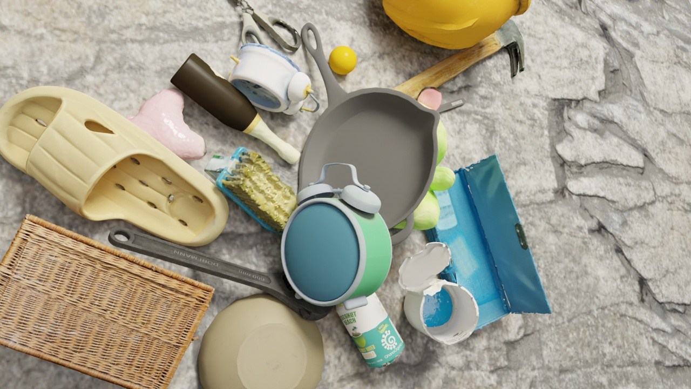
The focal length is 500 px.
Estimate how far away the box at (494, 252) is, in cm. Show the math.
Edge pixels: (486, 157), (486, 325)
Actual span across the view ≈ 23.5 cm
Span in the image = 325 − 157 = 168 px
Depth = focal length × actual span ÷ span in the image = 500 × 23.5 ÷ 168 = 69.9 cm
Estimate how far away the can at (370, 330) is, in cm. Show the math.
Edge pixels: (343, 303), (381, 367)
Actual span across the view ≈ 9.6 cm
Span in the image = √((381 − 343)² + (367 − 303)²) = 74 px
Depth = focal length × actual span ÷ span in the image = 500 × 9.6 ÷ 74 = 64.9 cm
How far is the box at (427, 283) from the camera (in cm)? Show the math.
Edge pixels: (414, 254), (458, 342)
Actual span across the view ≈ 12.4 cm
Span in the image = √((458 − 414)² + (342 − 254)²) = 98 px
Depth = focal length × actual span ÷ span in the image = 500 × 12.4 ÷ 98 = 63.3 cm
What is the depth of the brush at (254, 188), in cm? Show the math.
Edge pixels: (209, 161), (284, 224)
Actual span across the view ≈ 12.1 cm
Span in the image = √((284 − 209)² + (224 − 161)²) = 98 px
Depth = focal length × actual span ÷ span in the image = 500 × 12.1 ÷ 98 = 61.7 cm
